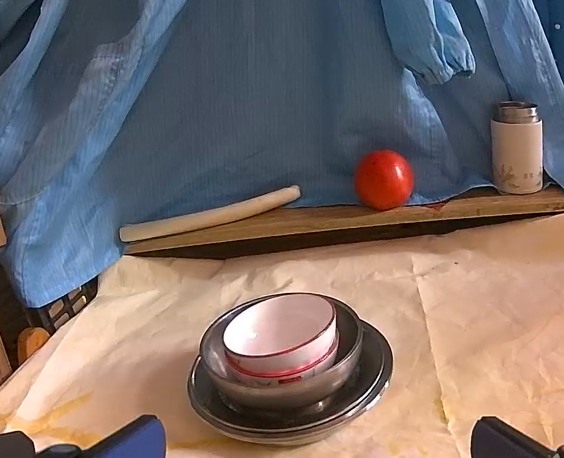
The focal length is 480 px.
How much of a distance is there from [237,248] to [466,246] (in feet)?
0.963

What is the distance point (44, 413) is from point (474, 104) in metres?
0.593

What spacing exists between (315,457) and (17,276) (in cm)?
36.7

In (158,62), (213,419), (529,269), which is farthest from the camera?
(158,62)

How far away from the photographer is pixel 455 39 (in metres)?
0.462

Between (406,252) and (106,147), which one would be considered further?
(406,252)

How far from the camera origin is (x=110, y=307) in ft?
1.816

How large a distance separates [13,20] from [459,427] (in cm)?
54.6

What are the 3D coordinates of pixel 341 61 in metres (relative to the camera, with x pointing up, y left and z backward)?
(0.199, -0.066, -0.537)

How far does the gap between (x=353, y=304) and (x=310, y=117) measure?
0.245 metres

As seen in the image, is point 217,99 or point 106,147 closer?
point 106,147

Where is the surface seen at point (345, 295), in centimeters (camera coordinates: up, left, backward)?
(-7.2, -7.0, -51.6)

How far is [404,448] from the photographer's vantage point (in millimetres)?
284

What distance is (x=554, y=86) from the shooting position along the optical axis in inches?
20.25

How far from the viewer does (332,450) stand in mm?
298

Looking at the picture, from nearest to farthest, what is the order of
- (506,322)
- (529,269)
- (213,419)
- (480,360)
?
(213,419) → (480,360) → (506,322) → (529,269)

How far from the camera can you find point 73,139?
0.419m

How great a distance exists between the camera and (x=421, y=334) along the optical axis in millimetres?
417

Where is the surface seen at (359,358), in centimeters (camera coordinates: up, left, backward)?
(-9.9, -5.9, -35.2)

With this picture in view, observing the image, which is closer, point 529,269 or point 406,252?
point 529,269

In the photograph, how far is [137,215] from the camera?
1.984ft

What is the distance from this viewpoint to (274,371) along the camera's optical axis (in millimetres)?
318

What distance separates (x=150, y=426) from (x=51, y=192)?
0.423m
